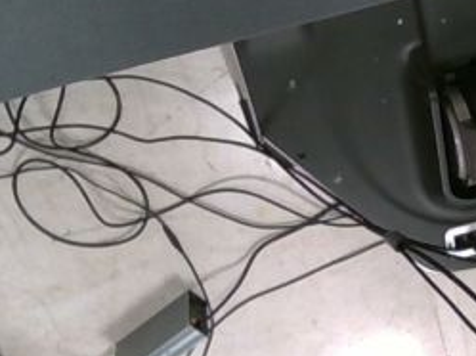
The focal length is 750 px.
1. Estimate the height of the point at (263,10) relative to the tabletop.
0.0 cm.
